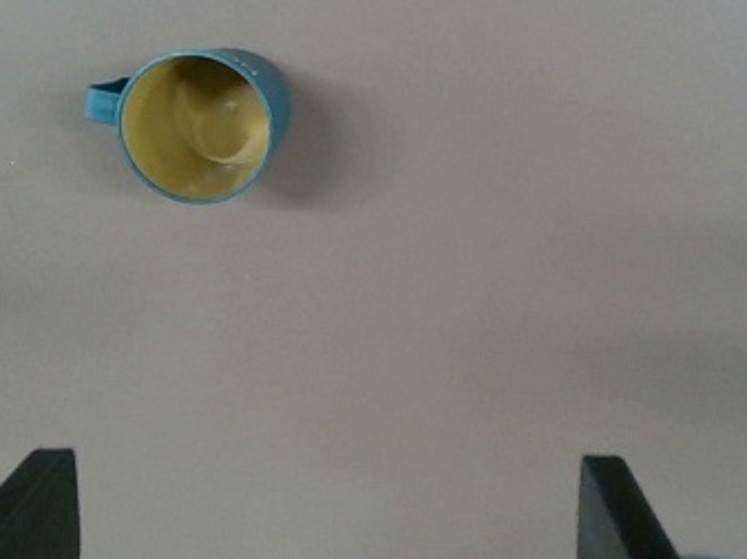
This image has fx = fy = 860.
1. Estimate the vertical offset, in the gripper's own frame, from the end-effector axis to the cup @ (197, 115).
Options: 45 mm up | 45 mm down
45 mm up
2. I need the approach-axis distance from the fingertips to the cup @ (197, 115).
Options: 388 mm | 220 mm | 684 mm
388 mm
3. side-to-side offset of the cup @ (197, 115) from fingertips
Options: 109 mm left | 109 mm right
109 mm left
